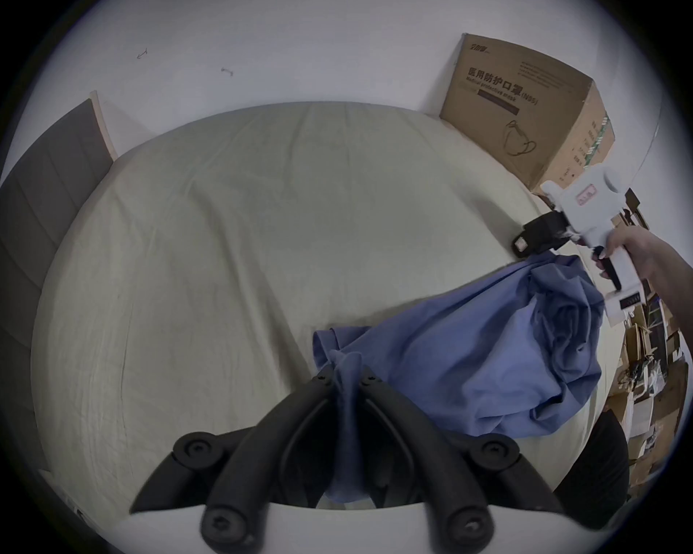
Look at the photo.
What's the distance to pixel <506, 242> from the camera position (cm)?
Approximately 26.9cm
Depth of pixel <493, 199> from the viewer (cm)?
Approximately 33.9cm
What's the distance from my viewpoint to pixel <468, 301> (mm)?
Approximately 195mm
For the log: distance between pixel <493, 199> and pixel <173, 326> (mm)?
Approximately 548mm
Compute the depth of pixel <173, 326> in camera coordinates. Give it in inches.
Approximately 5.9in
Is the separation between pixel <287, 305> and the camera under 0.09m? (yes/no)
No
